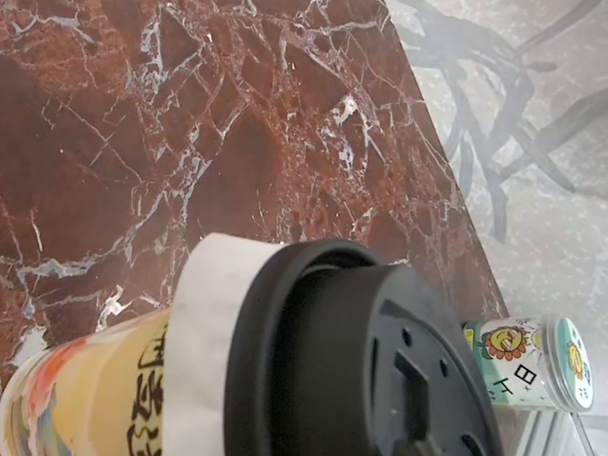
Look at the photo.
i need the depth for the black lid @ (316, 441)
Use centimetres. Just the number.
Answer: 9.5
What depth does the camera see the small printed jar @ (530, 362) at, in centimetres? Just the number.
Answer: 55.8
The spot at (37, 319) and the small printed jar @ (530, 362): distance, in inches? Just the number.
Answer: 18.4
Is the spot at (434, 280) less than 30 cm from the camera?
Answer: no
